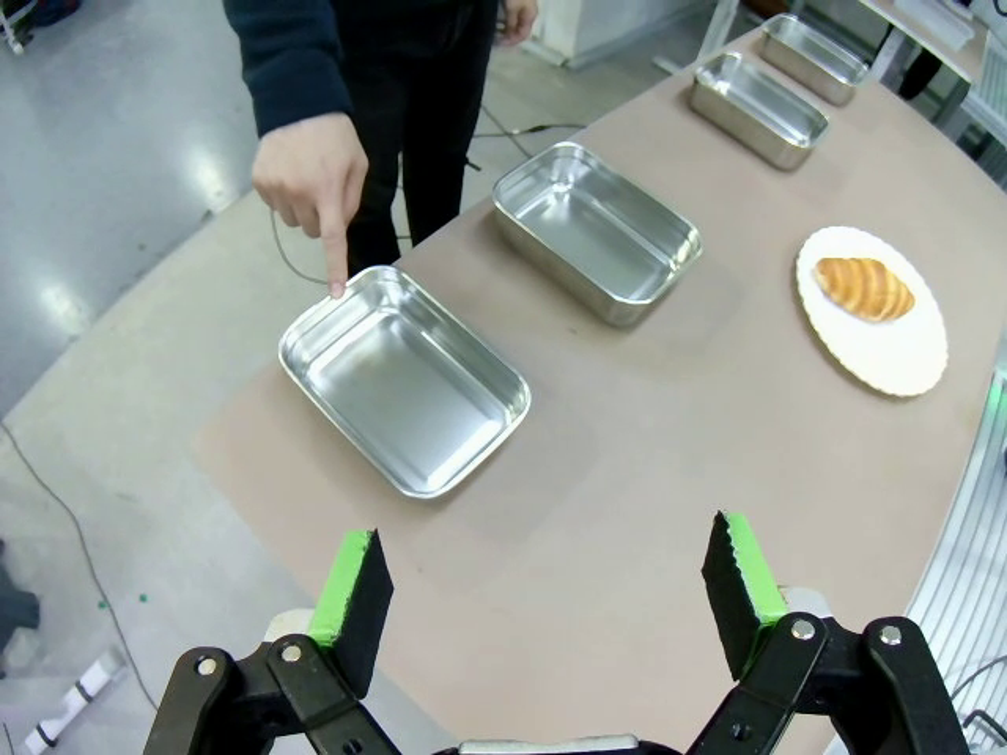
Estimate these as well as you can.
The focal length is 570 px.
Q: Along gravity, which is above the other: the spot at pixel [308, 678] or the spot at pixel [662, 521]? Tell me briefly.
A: The one that's higher is the spot at pixel [308, 678].
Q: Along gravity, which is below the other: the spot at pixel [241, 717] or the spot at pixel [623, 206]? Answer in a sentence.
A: Of the spot at pixel [241, 717] and the spot at pixel [623, 206], the spot at pixel [623, 206] is lower.
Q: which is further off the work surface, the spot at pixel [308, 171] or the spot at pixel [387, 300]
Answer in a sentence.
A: Of the spot at pixel [308, 171] and the spot at pixel [387, 300], the spot at pixel [308, 171] is higher.
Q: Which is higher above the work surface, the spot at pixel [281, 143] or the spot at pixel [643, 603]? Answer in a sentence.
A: Of the spot at pixel [281, 143] and the spot at pixel [643, 603], the spot at pixel [281, 143] is higher.
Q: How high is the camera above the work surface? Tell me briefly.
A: The lens's height over the work surface is 44 centimeters.
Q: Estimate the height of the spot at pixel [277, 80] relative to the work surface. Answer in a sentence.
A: Measured up from the work surface, the spot at pixel [277, 80] is at 17 centimeters.
